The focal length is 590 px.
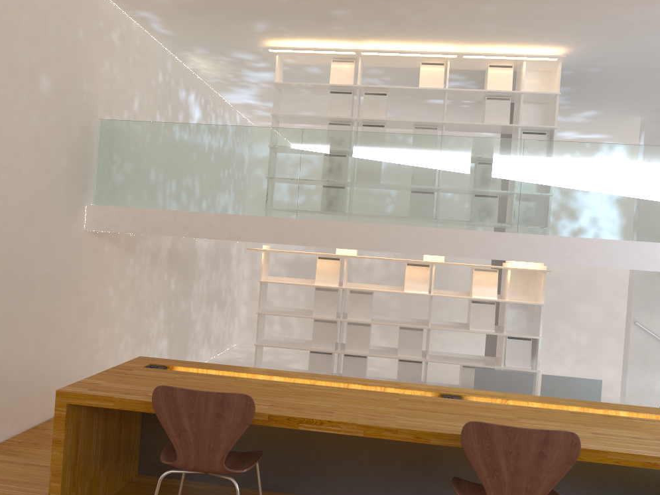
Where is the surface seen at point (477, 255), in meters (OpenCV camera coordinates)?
(1.17, 0.06, 4.70)

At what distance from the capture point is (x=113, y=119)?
5.18 meters

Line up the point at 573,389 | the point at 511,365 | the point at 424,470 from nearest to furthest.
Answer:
the point at 424,470 < the point at 573,389 < the point at 511,365

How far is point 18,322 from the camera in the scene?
14.0 ft

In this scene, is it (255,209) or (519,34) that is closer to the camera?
(255,209)

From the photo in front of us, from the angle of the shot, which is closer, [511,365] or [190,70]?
[511,365]

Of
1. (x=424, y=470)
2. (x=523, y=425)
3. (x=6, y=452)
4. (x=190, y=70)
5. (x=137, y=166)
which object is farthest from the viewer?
(x=190, y=70)

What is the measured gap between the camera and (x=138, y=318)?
6300 mm

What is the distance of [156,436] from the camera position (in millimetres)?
3024

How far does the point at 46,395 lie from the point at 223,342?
192 inches

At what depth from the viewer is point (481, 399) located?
8.94 feet

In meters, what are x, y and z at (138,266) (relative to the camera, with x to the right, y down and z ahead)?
(-2.02, 0.20, 6.19)

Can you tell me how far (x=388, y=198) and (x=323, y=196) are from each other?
55cm

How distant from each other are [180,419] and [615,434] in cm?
166

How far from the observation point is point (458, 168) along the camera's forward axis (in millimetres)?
4824

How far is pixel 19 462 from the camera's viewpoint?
3.08 metres

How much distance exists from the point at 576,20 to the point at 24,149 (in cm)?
451

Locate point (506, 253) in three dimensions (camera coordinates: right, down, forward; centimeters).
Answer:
(140, 5, 467)

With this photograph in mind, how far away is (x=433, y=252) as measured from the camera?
15.5 feet

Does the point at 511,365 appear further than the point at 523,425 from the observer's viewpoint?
Yes

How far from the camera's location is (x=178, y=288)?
7.39 meters

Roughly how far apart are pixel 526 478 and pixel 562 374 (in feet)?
27.9

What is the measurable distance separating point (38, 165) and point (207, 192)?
133 cm
